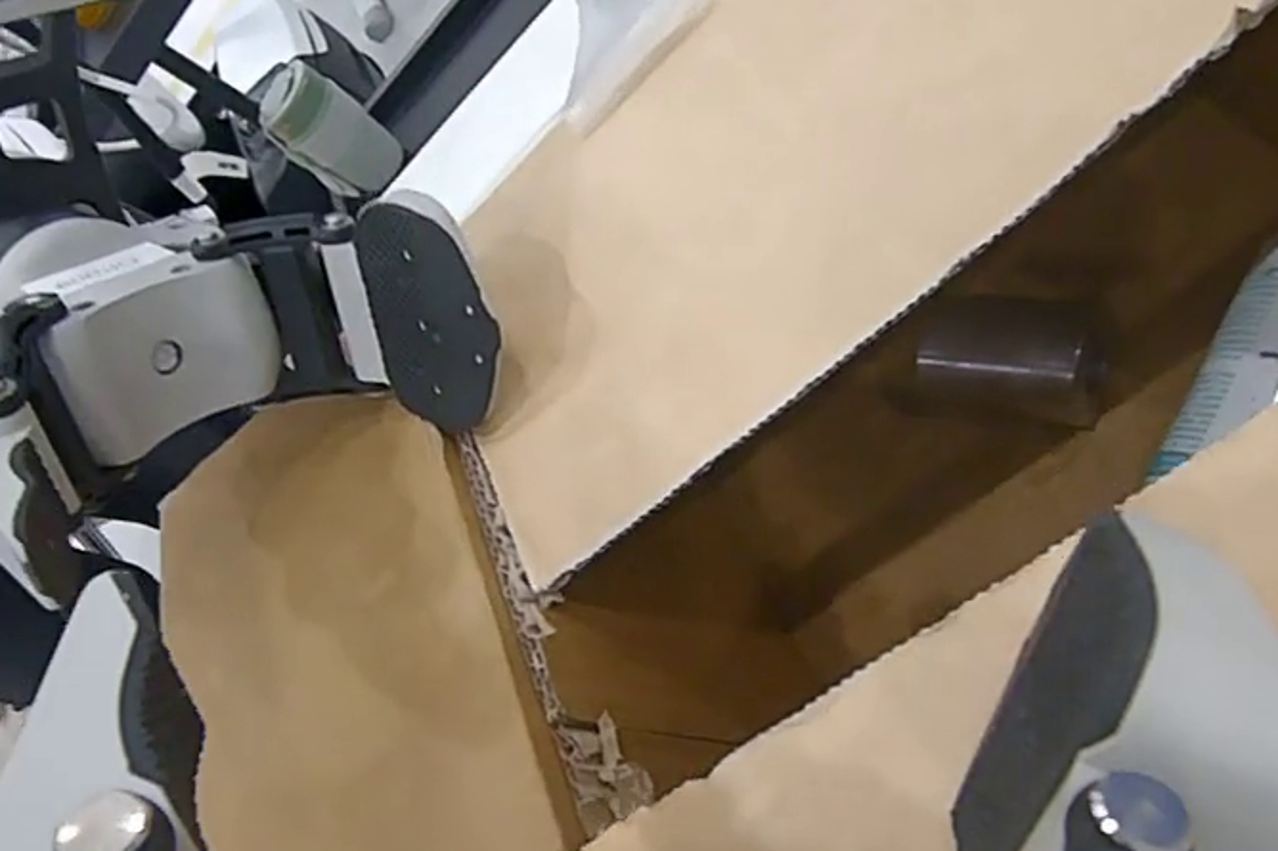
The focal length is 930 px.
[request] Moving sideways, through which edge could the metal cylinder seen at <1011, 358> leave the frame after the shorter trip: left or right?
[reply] right
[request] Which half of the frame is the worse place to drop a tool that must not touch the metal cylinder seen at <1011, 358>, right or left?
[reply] right
